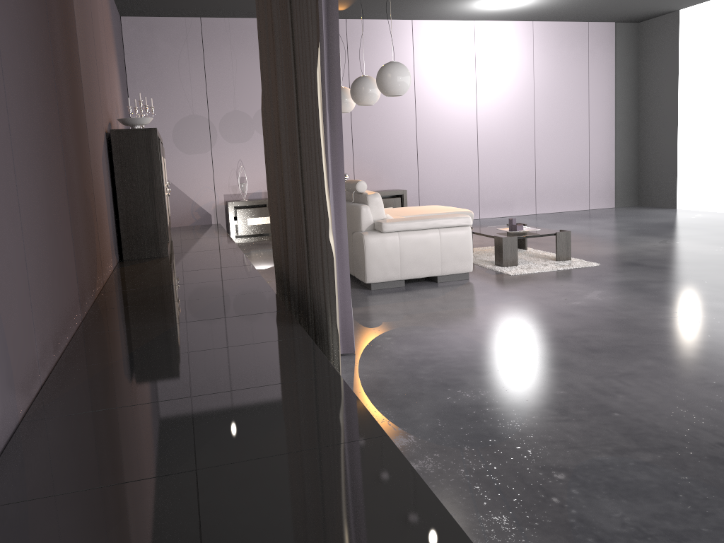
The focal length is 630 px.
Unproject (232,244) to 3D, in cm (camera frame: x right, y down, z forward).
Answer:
(-122, 4, 589)

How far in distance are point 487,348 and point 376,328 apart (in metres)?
0.77

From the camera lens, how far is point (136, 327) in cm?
297

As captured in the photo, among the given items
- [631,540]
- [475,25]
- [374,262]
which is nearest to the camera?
[631,540]

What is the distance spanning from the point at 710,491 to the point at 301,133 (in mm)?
2280

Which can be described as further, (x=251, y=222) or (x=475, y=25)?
(x=475, y=25)

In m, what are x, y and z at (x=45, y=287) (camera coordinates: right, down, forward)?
(-1.22, 0.18, 2.42)

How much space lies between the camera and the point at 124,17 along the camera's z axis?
805 cm

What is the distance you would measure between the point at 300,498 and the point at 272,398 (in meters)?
0.62

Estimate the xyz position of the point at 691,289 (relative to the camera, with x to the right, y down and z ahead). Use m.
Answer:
(2.33, 0.35, 4.42)

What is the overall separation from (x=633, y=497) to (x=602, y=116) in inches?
368

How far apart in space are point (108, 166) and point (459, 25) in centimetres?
612

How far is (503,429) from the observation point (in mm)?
2356

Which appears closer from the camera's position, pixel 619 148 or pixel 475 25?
pixel 475 25

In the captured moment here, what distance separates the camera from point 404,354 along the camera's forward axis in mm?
3307

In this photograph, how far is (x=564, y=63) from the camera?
9.91 meters

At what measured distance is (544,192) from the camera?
33.1 feet

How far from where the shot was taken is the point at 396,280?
16.4ft

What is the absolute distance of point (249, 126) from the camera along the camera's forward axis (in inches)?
340

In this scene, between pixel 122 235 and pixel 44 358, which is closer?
pixel 44 358

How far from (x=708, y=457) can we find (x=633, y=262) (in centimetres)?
373

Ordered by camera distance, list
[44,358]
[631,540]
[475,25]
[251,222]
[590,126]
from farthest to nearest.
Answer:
[590,126]
[475,25]
[251,222]
[44,358]
[631,540]

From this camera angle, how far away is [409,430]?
2.39m
